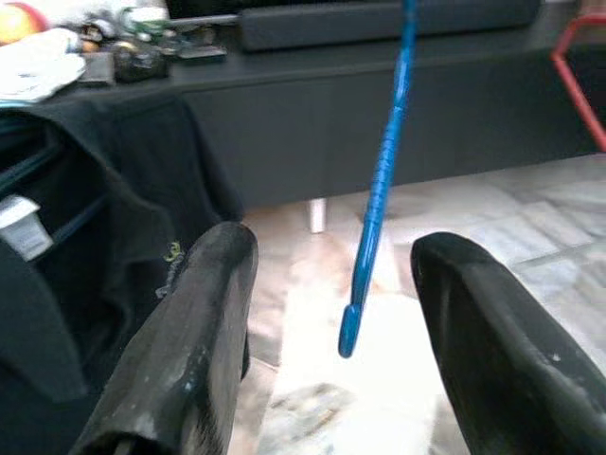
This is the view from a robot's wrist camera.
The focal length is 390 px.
1. How far is the point at (251, 361) from me, looking through this camera? Answer in a sentence.
The picture puts the point at (251, 361) at a depth of 91.3 cm.
2. Report the depth value at the point at (432, 322). Answer in a sentence.
The point at (432, 322) lies at roughly 8.9 cm from the camera.
3. Along the viewing direction, how far away is the point at (263, 439)? Answer in a sentence.
The depth of the point at (263, 439) is 78.5 cm.
4. Estimate the camera's range to the point at (167, 130). Answer in a sentence.
The distance between the lens and the point at (167, 130) is 34.4 cm.
5. If you stretched a string from the point at (7, 84) straight to the point at (432, 322), how long would it be? Answer in a sentence.
The estimated distance from the point at (432, 322) to the point at (7, 84) is 87.5 cm.
6. Where along the depth axis is the point at (286, 360), counting from the camera? Answer in a sentence.
Measured from the camera, the point at (286, 360) is 91.3 cm away.
7. Report the point-to-point distance between the point at (478, 304) and the point at (251, 361). Answer in a sentence.
Taking depth into account, the point at (478, 304) and the point at (251, 361) are 91.5 cm apart.
8. Can you see whether the point at (7, 84) or the point at (478, 304) is farther from the camera? Answer in a sentence.
Seen from the camera, of the point at (7, 84) and the point at (478, 304) the further one is the point at (7, 84).
